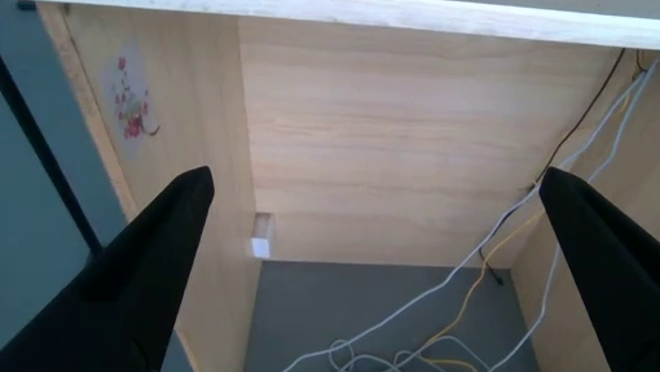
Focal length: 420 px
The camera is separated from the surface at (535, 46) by 82.2 centimeters.
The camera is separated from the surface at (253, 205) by 109.9 centimeters.
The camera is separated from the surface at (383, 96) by 90.2 centimeters.
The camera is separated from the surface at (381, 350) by 114.0 centimeters.
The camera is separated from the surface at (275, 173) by 104.7 centimeters.
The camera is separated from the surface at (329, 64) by 85.2 centimeters.
